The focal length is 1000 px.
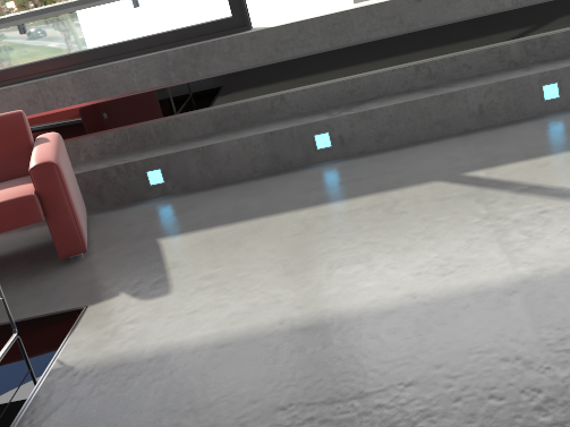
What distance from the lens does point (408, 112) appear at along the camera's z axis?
23.6ft

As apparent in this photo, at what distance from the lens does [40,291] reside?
6.09 metres

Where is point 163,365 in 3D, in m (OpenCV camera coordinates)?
(-0.56, 0.70, 4.63)

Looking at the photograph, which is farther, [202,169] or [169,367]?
[202,169]

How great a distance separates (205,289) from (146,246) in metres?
1.11

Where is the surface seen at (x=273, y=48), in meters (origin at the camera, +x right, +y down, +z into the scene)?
(-0.08, -1.21, 7.51)

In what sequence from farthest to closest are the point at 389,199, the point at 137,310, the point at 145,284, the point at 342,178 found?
the point at 342,178 > the point at 389,199 > the point at 145,284 > the point at 137,310

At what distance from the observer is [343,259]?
536cm

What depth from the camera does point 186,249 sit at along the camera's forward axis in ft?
20.3

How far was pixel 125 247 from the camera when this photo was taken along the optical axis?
6.53m

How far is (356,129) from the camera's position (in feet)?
23.8

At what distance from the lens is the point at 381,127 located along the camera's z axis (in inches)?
285

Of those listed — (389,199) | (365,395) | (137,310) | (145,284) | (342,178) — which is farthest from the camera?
(342,178)

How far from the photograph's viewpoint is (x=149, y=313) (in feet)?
17.4

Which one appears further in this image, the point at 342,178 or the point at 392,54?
the point at 392,54

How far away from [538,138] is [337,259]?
199 cm

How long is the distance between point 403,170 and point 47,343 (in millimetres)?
2639

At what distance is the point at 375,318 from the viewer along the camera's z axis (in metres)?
4.55

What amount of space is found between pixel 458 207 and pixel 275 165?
6.63ft

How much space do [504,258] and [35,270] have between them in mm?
3162

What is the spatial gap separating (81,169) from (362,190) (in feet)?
7.67

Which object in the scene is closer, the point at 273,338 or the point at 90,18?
the point at 273,338

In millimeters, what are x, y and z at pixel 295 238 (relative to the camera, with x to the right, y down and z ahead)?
(61, 147, 5885)
